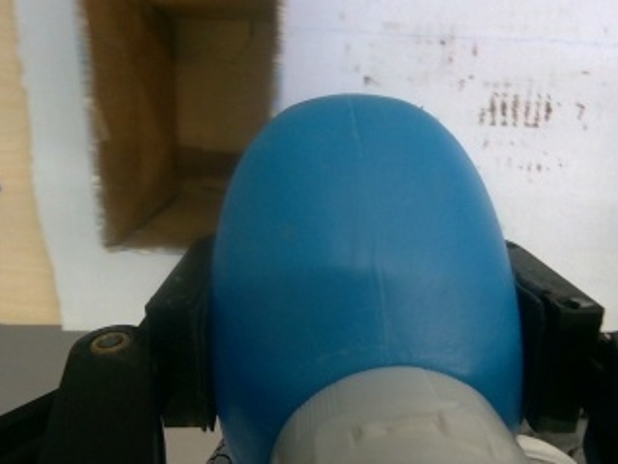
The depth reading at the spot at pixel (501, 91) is 396mm.
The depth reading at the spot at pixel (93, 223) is 408mm.
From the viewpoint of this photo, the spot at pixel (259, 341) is 70mm away.
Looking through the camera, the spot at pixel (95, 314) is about 428mm away.
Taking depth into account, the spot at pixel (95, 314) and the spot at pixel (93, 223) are 95mm apart.
